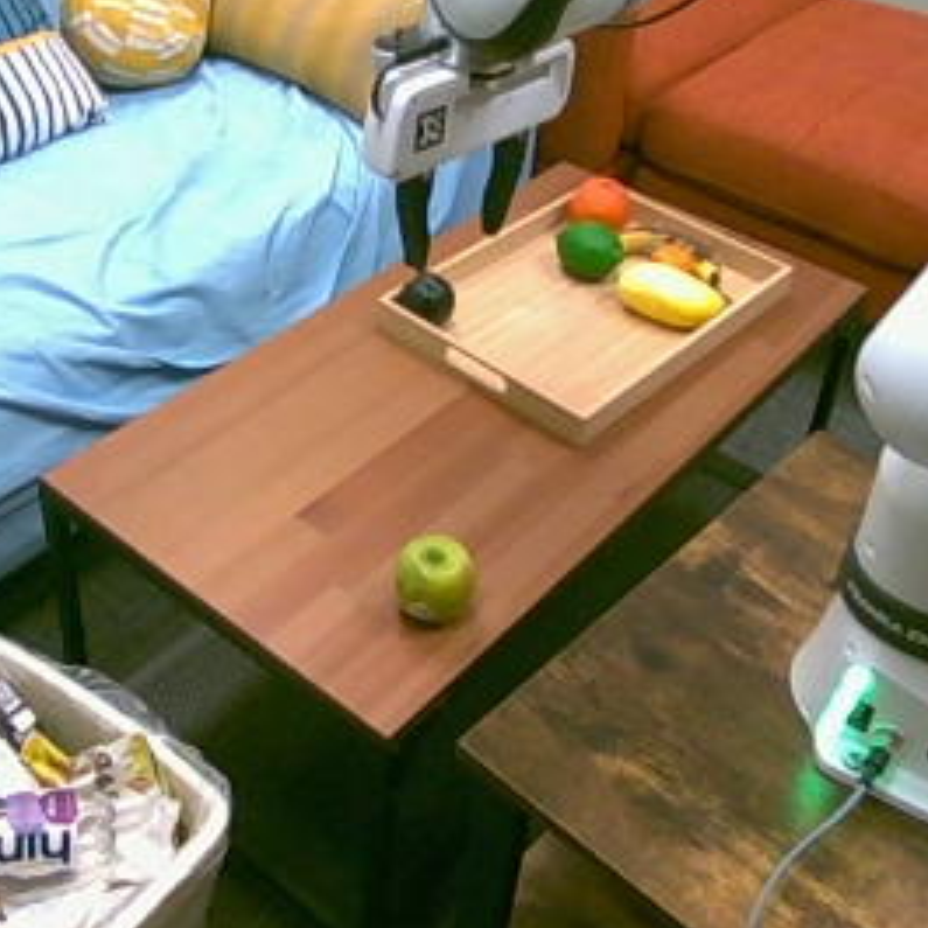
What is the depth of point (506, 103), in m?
1.074
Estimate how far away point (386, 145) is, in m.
1.010
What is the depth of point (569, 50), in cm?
108.7
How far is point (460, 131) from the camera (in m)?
1.050
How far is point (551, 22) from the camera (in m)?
0.856
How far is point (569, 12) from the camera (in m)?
0.865
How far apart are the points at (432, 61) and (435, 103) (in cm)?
3.0
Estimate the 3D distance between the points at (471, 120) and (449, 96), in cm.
3.8
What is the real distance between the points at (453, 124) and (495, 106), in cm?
4.6
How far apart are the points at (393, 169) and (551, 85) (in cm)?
17.3
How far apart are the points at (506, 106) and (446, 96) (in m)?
0.075
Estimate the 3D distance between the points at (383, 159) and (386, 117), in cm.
3.2
